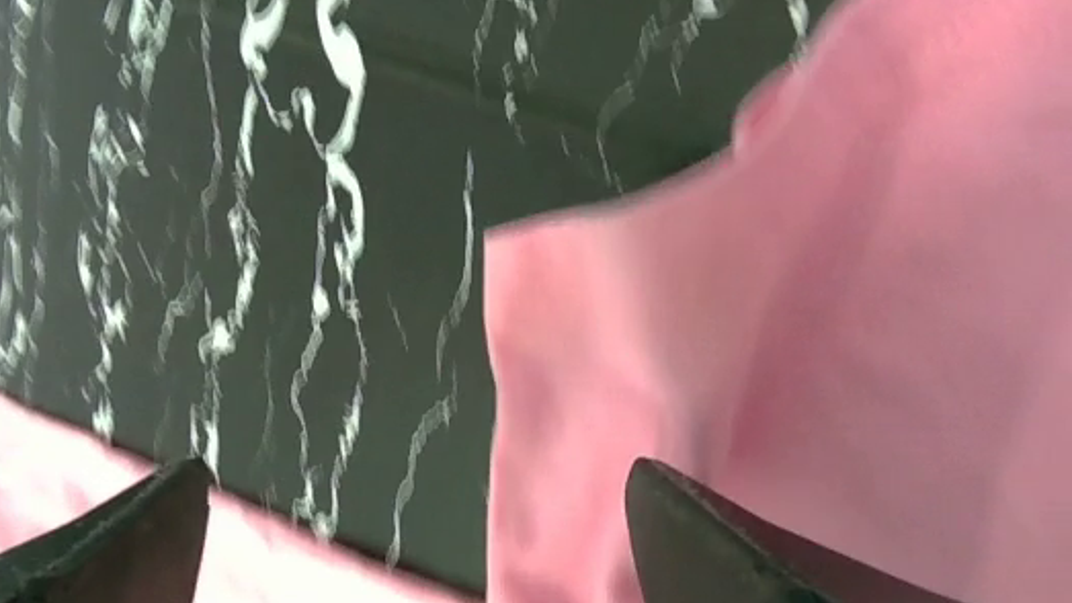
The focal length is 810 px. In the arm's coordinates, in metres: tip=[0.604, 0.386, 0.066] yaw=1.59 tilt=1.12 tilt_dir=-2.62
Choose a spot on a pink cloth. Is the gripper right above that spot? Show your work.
Pink cloth: at (822, 323)
Where the gripper would land: (520, 467)
Error right in the image ≈ 0.059 m
Error up in the image ≈ 0.028 m
Image right, in the arm's axes = (cos(yaw), sin(yaw)) = (cos(1.59), sin(1.59)) = (-0.019, 1.000)
Image up, in the arm's axes = (-sin(yaw), cos(yaw)) = (-1.000, -0.019)
Move = error right * image right + error up * image up = 0.059 * (-0.019, 1.000) + 0.028 * (-1.000, -0.019) = (-0.029, 0.058) m
Goal = tip + move = (0.604, 0.386) + (-0.029, 0.058) = (0.575, 0.444) m
Length of the move = sqrt((-0.029)^2 + 0.058^2) = 0.065 m
Lined up (within 0.02 m)? 0.065 >= 0.02, so no
